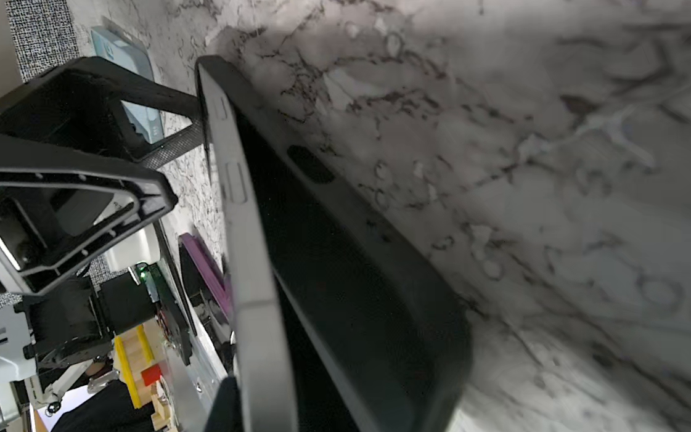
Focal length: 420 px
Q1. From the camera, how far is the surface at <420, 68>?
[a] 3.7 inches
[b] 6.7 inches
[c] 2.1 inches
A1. a

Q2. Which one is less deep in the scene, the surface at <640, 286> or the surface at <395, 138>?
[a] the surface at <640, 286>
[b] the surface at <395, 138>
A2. a

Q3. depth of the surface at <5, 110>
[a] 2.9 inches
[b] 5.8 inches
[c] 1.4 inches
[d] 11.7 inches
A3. b

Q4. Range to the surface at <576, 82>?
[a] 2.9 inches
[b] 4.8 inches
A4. a

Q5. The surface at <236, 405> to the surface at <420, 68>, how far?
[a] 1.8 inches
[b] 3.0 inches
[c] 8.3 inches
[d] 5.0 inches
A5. b

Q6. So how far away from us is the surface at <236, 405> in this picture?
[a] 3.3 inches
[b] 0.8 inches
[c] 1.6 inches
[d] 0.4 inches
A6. a

